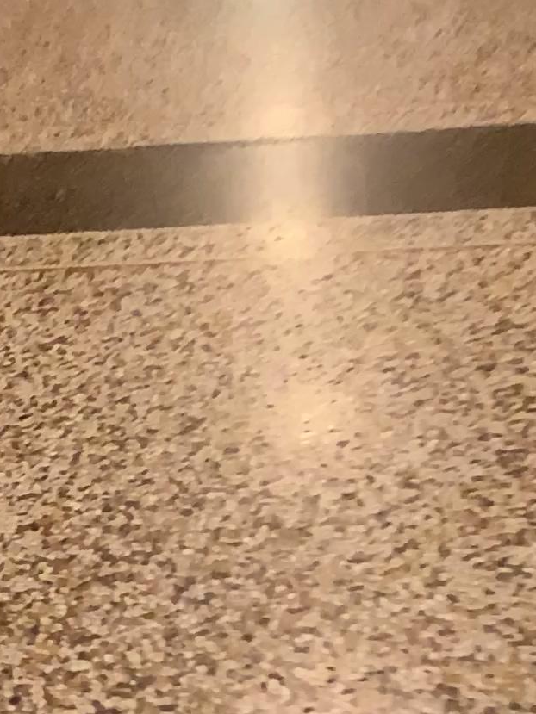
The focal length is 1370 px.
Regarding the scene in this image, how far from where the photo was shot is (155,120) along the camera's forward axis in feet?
12.0

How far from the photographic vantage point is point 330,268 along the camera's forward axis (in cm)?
281

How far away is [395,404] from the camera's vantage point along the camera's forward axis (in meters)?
2.35

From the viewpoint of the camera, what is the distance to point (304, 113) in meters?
3.62

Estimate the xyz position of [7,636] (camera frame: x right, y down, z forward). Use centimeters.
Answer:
(-36, 38, 190)

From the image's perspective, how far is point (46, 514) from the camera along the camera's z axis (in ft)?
7.02

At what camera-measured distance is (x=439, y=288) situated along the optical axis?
271cm

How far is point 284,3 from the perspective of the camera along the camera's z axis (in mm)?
4499

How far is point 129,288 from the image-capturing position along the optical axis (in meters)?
2.79

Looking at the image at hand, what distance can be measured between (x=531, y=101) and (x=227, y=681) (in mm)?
2249

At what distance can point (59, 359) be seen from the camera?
2552 mm

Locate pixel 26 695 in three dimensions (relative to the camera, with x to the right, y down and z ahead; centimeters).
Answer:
(-31, 44, 180)

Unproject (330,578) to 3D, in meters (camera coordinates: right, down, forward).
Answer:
(0.09, 0.31, 1.98)
